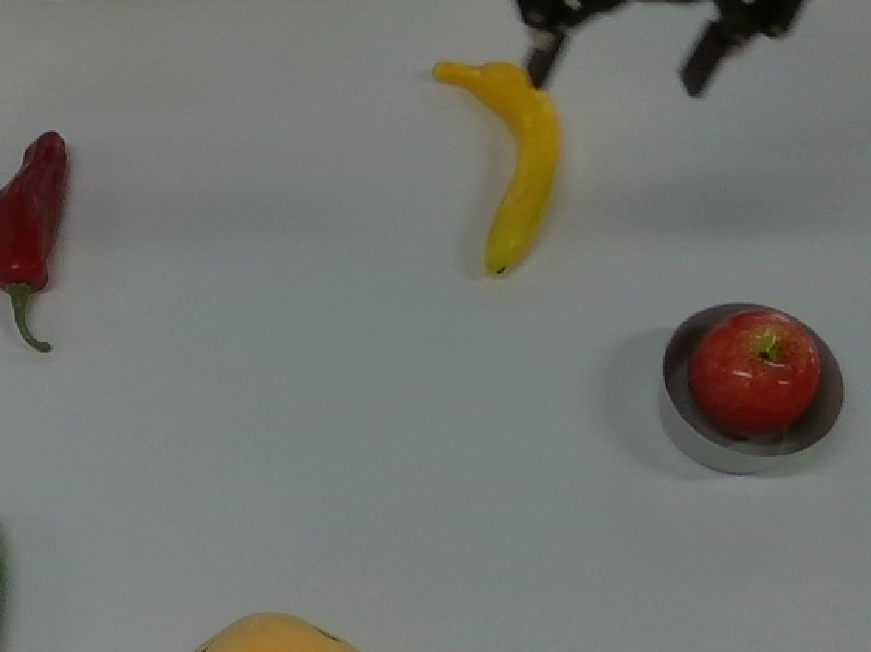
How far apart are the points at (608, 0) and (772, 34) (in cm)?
10.4
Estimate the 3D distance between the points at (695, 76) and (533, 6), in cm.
12.2
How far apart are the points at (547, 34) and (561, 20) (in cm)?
1.4
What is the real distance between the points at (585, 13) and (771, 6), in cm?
10.2
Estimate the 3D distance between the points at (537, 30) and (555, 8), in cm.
2.3
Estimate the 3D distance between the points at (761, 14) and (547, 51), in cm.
11.5
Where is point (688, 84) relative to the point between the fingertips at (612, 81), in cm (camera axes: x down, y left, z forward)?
0.0, -4.3, 0.4
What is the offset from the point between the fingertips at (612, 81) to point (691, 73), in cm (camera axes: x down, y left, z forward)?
-0.5, -4.4, 0.2
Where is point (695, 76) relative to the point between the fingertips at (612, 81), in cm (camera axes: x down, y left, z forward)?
-0.2, -4.5, -0.1
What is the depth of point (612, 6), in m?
0.691
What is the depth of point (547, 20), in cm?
70.6
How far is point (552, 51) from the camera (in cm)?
71.9
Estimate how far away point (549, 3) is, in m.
0.691
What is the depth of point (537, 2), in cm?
68.8
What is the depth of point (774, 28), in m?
0.723
